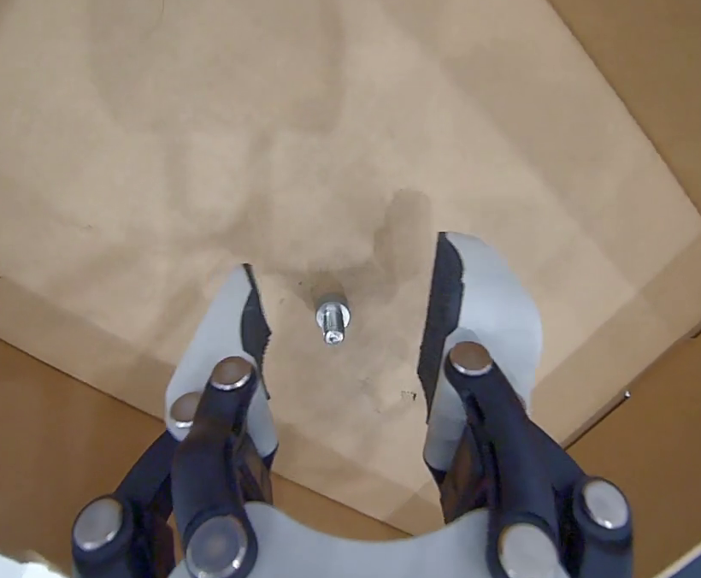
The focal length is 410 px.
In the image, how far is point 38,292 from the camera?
5.67 inches

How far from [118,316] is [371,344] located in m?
0.091

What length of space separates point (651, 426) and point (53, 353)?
0.793ft

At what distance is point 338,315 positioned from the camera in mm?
147

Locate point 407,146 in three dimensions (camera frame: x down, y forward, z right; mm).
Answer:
(-46, 132, 17)

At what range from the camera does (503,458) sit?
6.9 centimetres

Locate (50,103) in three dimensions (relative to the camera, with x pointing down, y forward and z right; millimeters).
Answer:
(-54, 120, -88)

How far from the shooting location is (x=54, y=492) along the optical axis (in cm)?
12.5

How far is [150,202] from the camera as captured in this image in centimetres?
13.5

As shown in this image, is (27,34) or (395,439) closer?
(27,34)

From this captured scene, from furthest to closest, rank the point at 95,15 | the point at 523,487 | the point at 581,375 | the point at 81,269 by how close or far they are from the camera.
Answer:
the point at 581,375 → the point at 81,269 → the point at 95,15 → the point at 523,487

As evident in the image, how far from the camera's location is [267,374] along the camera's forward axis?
166mm

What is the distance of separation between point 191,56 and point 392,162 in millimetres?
66

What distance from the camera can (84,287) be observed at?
14.5 cm

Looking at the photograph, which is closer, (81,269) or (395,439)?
(81,269)

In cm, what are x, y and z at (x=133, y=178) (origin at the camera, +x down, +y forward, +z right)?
(-3.4, 13.1, -6.9)

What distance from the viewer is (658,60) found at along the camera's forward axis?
105 mm

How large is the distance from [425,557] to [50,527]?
0.114 m

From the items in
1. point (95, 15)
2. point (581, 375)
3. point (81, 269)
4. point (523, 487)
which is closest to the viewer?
point (523, 487)

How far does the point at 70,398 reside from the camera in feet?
0.490

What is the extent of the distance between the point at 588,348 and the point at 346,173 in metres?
0.130

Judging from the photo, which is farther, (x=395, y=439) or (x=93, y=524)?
(x=395, y=439)

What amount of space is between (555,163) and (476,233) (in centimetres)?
3.7
